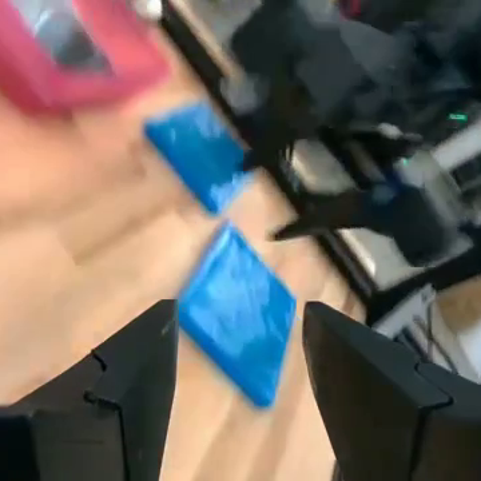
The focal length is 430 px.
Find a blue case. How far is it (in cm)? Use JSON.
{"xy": [198, 147], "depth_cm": 61.0}
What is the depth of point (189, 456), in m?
0.363
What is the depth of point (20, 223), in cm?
35.3
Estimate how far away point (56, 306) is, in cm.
34.1
